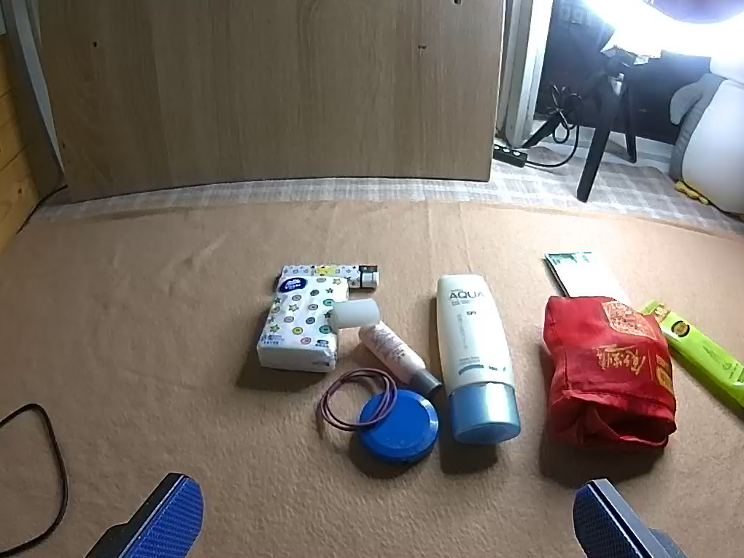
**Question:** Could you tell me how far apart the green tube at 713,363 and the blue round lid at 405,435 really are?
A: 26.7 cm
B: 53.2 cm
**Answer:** A

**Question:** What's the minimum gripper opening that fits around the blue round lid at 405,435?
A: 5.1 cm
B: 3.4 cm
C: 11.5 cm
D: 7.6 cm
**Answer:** B

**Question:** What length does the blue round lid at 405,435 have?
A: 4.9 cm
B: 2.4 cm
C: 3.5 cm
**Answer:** A

